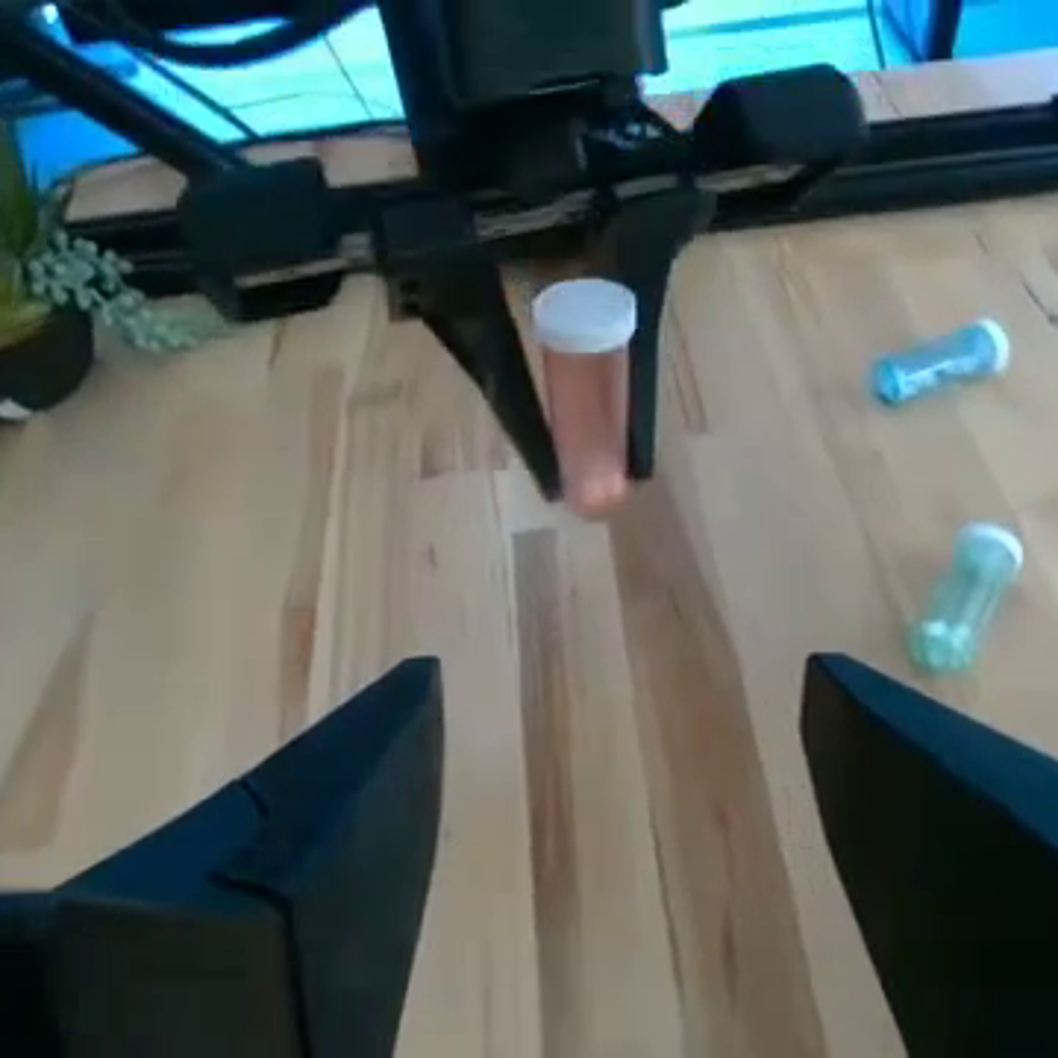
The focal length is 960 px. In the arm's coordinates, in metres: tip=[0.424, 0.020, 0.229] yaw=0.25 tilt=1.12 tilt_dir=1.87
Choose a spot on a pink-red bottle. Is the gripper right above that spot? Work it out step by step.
Pink-red bottle: at (592, 412)
Going straight down, the gripper lands: below the image
Gap right in the image ≈ -0.007 m
Gap up in the image ≈ 0.140 m
Image right, in the arm's axes = (cos(yaw), sin(yaw)) = (cos(0.25), sin(0.25)) = (0.969, 0.247)
Image up, in the arm's axes = (-sin(yaw), cos(yaw)) = (-0.247, 0.969)
Move = gap right × image right + gap up × image up = -0.007 × (0.969, 0.247) + 0.140 × (-0.247, 0.969) = (-0.041, 0.134) m
Goal = tip + move = (0.424, 0.020) + (-0.041, 0.134) = (0.383, 0.154) m
Length of the move = √((-0.041)² + 0.134²) = 0.140 m
Lined up (within 0.02 m)? 0.140 ≥ 0.02, so no
